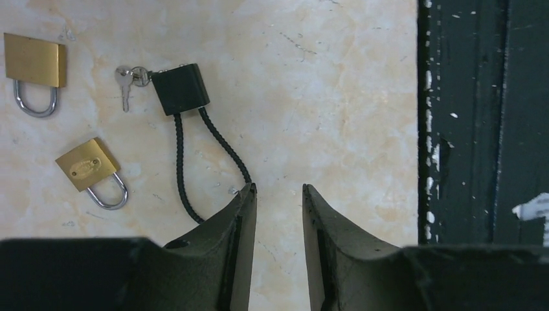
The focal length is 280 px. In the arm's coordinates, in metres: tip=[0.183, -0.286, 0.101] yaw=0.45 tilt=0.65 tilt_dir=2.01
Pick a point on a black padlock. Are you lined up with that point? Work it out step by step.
Black padlock: pixel (178, 82)
Where the gripper would land if it went straight down: (278, 154)
Error right in the image ≈ -0.073 m
Error up in the image ≈ 0.058 m
Image right, in the arm's axes = (cos(yaw), sin(yaw)) = (cos(0.45), sin(0.45)) = (0.900, 0.435)
Image up, in the arm's axes = (-sin(yaw), cos(yaw)) = (-0.435, 0.900)
Move = error right × image right + error up × image up = -0.073 × (0.900, 0.435) + 0.058 × (-0.435, 0.900) = (-0.091, 0.020) m
Target = tip + move = (0.183, -0.286) + (-0.091, 0.020) = (0.092, -0.266) m
Length of the move = √((-0.091)² + 0.020²) = 0.093 m
Lined up (within 0.02 m)? 0.093 ≥ 0.02, so no
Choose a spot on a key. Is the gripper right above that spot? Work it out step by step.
Key: pixel (122, 72)
Where the gripper would land if it went straight down: (278, 154)
Error right in the image ≈ -0.120 m
Error up in the image ≈ 0.067 m
Image right, in the arm's axes = (cos(yaw), sin(yaw)) = (cos(0.45), sin(0.45)) = (0.900, 0.435)
Image up, in the arm's axes = (-sin(yaw), cos(yaw)) = (-0.435, 0.900)
Move = error right × image right + error up × image up = -0.120 × (0.900, 0.435) + 0.067 × (-0.435, 0.900) = (-0.137, 0.008) m
Target = tip + move = (0.183, -0.286) + (-0.137, 0.008) = (0.046, -0.278) m
Length of the move = √((-0.137)² + 0.008²) = 0.137 m
Lined up (within 0.02 m)? 0.137 ≥ 0.02, so no
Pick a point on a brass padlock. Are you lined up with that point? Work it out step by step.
Brass padlock: pixel (88, 163)
Where the gripper would land if it went straight down: (278, 154)
Error right in the image ≈ -0.149 m
Error up in the image ≈ -0.002 m
Image right, in the arm's axes = (cos(yaw), sin(yaw)) = (cos(0.45), sin(0.45)) = (0.900, 0.435)
Image up, in the arm's axes = (-sin(yaw), cos(yaw)) = (-0.435, 0.900)
Move = error right × image right + error up × image up = -0.149 × (0.900, 0.435) + (-0.002) × (-0.435, 0.900) = (-0.133, -0.067) m
Target = tip + move = (0.183, -0.286) + (-0.133, -0.067) = (0.050, -0.353) m
Length of the move = √((-0.133)² + (-0.067)²) = 0.149 m
Lined up (within 0.02 m)? 0.149 ≥ 0.02, so no
